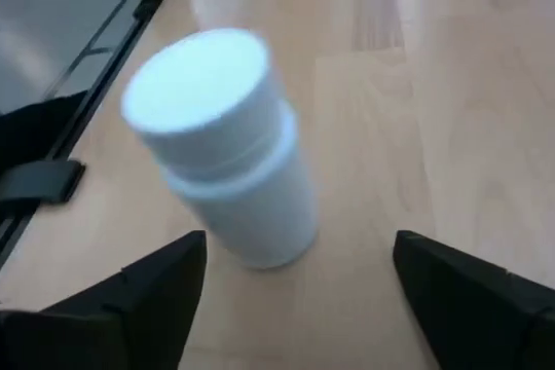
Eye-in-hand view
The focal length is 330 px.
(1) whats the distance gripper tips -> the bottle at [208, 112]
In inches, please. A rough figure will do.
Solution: 2 inches
